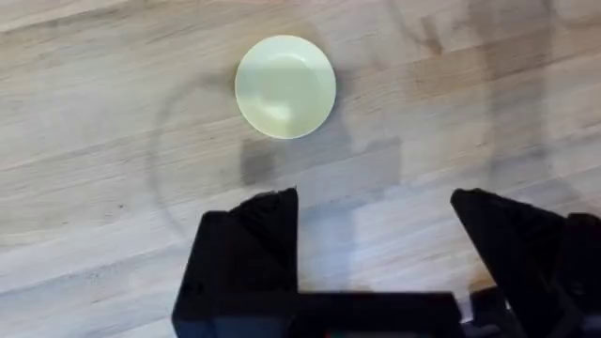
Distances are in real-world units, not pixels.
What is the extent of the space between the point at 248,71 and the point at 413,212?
0.879 ft

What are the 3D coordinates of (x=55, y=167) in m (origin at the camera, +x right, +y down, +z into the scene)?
(-0.276, -0.006, 0.389)

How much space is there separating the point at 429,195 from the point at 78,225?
16.90 inches

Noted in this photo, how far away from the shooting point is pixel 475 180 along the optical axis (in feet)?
1.44

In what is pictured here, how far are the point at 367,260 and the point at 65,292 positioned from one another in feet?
1.23

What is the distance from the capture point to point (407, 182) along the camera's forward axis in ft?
1.41

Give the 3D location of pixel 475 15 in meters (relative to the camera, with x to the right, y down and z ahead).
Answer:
(0.209, -0.185, 0.402)

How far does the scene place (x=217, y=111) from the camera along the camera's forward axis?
39.5 centimetres

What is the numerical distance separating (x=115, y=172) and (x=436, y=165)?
386 mm

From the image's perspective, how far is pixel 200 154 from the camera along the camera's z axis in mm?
402

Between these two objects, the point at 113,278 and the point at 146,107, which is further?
the point at 113,278

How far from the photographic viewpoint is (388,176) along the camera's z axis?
1.401ft

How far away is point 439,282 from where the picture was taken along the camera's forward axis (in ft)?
1.51

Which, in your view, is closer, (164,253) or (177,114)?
(177,114)

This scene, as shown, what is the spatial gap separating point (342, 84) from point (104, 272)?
0.36 m

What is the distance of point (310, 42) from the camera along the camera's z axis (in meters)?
0.38

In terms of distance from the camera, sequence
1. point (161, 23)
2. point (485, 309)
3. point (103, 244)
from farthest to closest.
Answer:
point (485, 309) → point (103, 244) → point (161, 23)

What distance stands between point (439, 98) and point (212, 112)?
0.890 feet

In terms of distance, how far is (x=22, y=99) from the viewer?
37.4 cm

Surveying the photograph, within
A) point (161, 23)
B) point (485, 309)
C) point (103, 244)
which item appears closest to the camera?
point (161, 23)

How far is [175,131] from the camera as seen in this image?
0.40 meters

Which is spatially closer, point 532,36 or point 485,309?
point 532,36

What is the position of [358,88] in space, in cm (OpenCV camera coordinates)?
(7.2, -9.9, 40.5)
